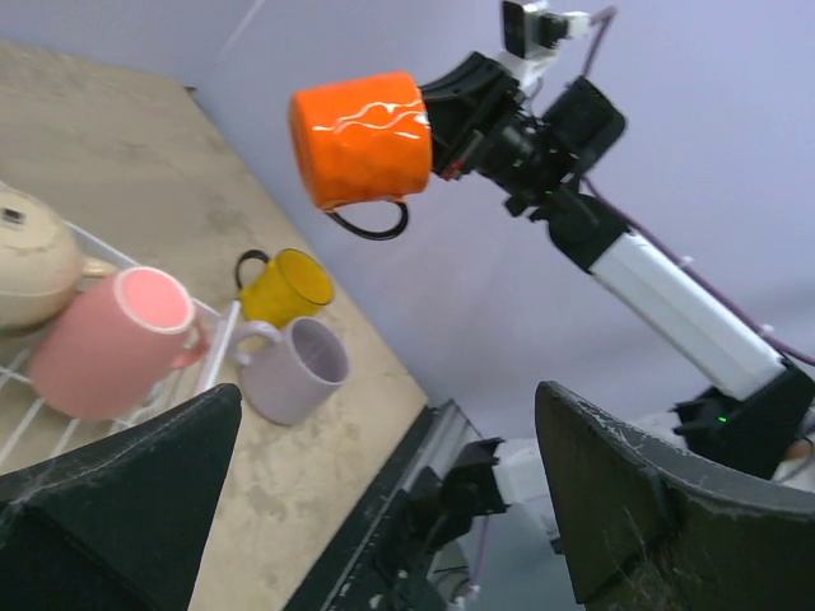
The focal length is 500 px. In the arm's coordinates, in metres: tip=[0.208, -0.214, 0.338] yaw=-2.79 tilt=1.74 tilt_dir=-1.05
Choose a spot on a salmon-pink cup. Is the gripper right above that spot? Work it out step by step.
Salmon-pink cup: pixel (122, 334)
Where the gripper would land: below the picture
Error right in the picture: about -0.066 m
Error up in the picture: about 0.152 m
Picture right, in the arm's axes = (cos(yaw), sin(yaw)) = (cos(-2.79), sin(-2.79)) = (-0.939, -0.344)
Picture up, in the arm's axes = (-sin(yaw), cos(yaw)) = (0.344, -0.939)
Move = error right * picture right + error up * picture up = -0.066 * (-0.939, -0.344) + 0.152 * (0.344, -0.939) = (0.114, -0.120) m
Goal = tip + move = (0.208, -0.214) + (0.114, -0.120) = (0.322, -0.334) m
Length of the move = sqrt(0.114^2 + (-0.120)^2) = 0.166 m
Lined up (within 0.02 m)? 0.166 >= 0.02, so no
